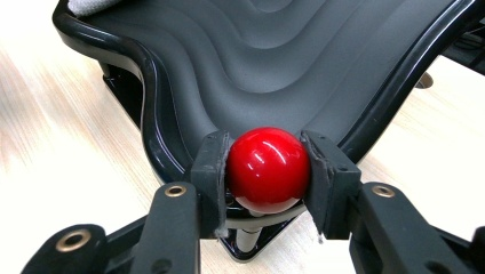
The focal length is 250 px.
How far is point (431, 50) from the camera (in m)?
0.124
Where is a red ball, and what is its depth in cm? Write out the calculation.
Pixel: (268, 161)
Endpoints: (268, 128), (268, 212)
Size in the image = 212 - 128 = 84 px
True size ~ 3.0 cm
Depth = focal length * true size / size in the image = 250 * 3.0 / 84 = 8.9 cm
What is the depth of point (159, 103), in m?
0.148
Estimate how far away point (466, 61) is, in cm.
142.8
